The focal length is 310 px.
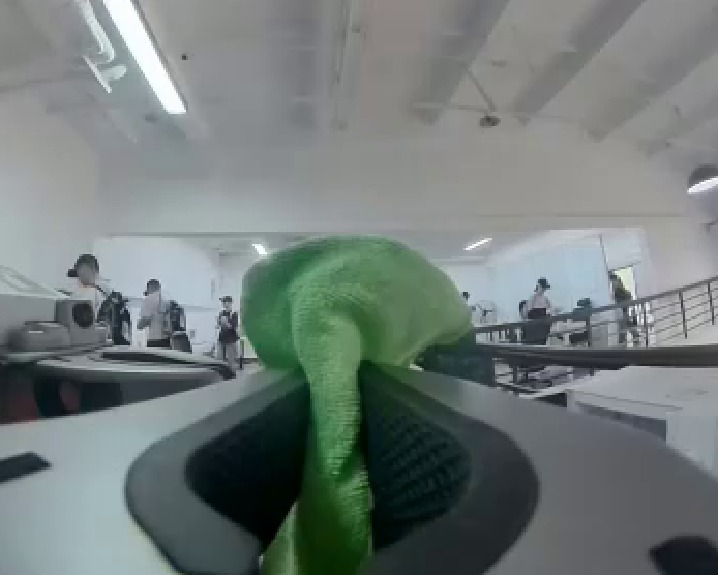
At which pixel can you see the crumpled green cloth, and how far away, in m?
(334, 292), 0.109 m

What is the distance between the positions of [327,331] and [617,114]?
210.05 inches

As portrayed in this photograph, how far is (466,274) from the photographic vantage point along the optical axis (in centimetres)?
472.3

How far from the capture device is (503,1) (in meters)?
1.71

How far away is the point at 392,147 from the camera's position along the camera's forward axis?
133.39 inches

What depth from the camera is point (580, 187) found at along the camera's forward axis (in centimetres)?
372.0

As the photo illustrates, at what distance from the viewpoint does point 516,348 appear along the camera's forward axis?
1.61 m

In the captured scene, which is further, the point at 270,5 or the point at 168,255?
the point at 168,255

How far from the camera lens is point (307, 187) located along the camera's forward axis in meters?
3.28

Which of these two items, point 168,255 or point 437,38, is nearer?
point 437,38

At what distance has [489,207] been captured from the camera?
353.6 cm

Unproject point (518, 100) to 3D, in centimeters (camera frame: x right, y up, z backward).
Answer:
(207.3, 224.5, -326.2)

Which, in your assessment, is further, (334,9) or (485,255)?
(485,255)

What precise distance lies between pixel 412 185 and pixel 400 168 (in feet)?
0.79

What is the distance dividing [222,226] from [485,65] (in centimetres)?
335.2

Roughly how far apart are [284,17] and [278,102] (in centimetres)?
102.8

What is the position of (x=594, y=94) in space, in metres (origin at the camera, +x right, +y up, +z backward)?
(3.050, 2.230, -2.946)

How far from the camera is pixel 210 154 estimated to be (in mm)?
3147
